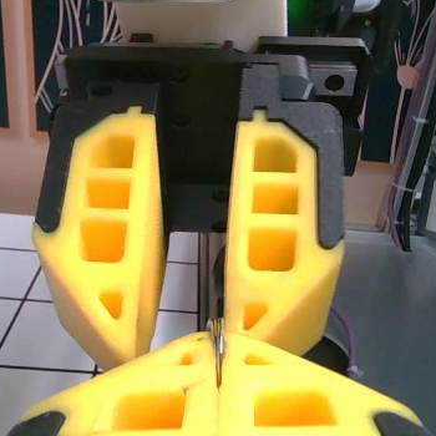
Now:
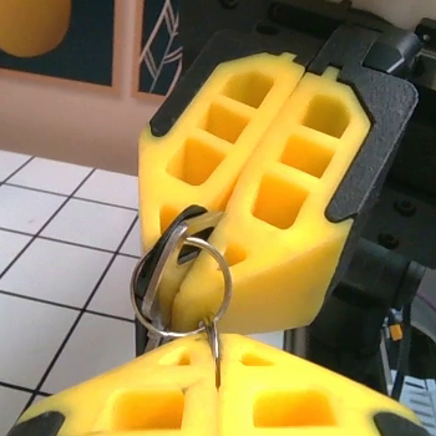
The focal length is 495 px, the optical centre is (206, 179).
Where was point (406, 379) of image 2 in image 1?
hidden
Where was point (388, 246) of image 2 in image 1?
moved
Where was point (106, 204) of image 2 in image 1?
[11, 250]
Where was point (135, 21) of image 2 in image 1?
[26, 62]
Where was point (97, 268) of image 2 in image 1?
[4, 318]
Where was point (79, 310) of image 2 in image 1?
out of view
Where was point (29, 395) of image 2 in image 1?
out of view
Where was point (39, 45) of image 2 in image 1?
out of view
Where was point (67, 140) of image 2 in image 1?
out of view
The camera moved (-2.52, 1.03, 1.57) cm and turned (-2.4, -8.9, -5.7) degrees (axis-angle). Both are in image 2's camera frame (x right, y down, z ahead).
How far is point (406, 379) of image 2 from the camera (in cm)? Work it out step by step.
Match in image 1: hidden, so can't triangulate
Estimated depth ≈ 45.7 cm
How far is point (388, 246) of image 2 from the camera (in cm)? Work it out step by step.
Match in image 1: it moved, so can't triangulate
Estimated depth ≈ 15.8 cm
